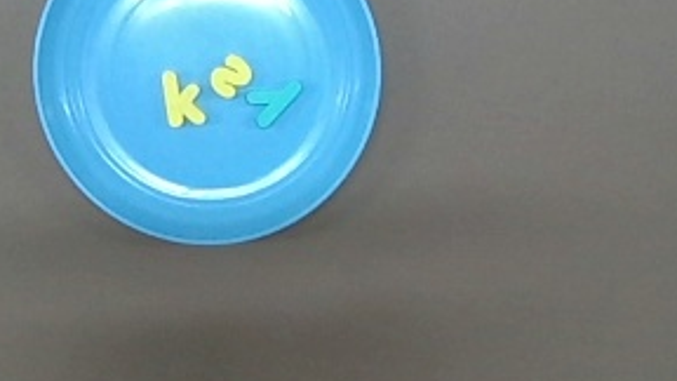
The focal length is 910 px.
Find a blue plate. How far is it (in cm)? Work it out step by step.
Pixel: (210, 41)
Edge pixels: (34, 71), (379, 71)
Size in the image = 379 − 34 = 345 px
True size ≈ 19.6 cm
Distance = focal length × true size / size in the image = 910 × 19.6 / 345 = 51.7 cm
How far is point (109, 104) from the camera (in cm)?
53.3
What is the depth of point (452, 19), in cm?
54.6
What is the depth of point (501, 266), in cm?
56.3
